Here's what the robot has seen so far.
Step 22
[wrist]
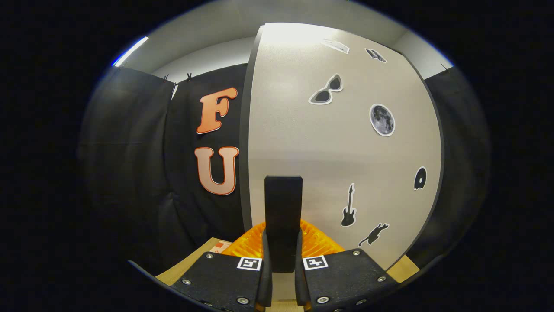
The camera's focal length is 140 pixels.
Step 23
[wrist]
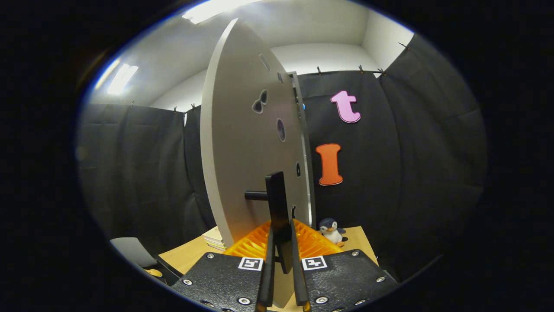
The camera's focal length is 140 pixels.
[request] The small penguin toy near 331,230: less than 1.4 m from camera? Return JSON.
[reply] {"estimate": true}
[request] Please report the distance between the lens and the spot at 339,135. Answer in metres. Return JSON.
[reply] {"estimate_m": 0.901}
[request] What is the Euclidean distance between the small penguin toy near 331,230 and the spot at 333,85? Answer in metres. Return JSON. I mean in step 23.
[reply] {"estimate_m": 1.141}
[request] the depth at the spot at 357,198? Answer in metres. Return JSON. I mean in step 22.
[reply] {"estimate_m": 0.142}
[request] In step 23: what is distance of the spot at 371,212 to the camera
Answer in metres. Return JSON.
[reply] {"estimate_m": 0.819}
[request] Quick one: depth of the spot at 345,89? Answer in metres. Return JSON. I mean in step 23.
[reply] {"estimate_m": 0.867}
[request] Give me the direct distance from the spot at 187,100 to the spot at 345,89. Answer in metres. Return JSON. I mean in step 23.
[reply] {"estimate_m": 1.756}
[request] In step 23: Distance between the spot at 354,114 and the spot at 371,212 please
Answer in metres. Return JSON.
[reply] {"estimate_m": 0.823}
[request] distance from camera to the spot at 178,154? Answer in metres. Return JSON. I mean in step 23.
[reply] {"estimate_m": 1.073}
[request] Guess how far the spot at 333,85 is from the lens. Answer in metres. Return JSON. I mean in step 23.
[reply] {"estimate_m": 0.895}
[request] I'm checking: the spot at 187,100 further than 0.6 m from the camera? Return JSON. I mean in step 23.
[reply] {"estimate": true}
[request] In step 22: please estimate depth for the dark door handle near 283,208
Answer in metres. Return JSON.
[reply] {"estimate_m": 0.111}
